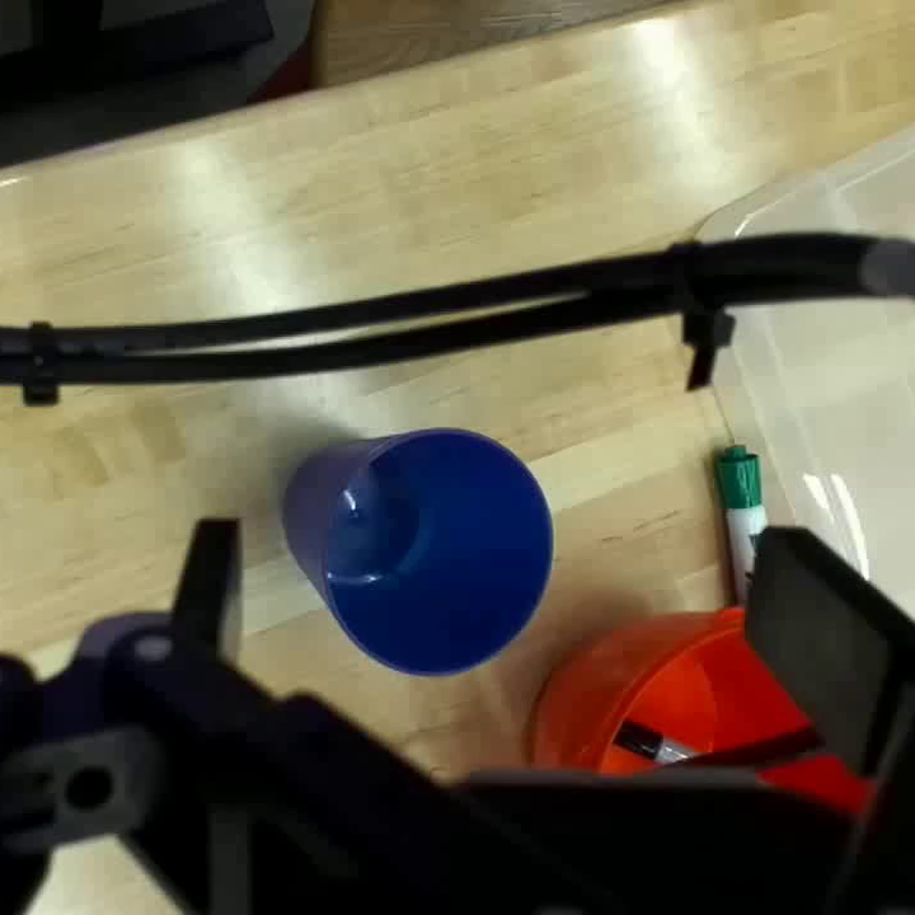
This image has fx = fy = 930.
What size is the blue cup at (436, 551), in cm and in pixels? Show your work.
True span ~ 8.9 cm
Edge pixels: (305, 573), (551, 533)
Apparent span = sqrt((551 - 305)**2 + (573 - 533)**2) = 249 px
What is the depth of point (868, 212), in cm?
45.3
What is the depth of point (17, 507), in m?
0.360
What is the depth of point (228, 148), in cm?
37.4
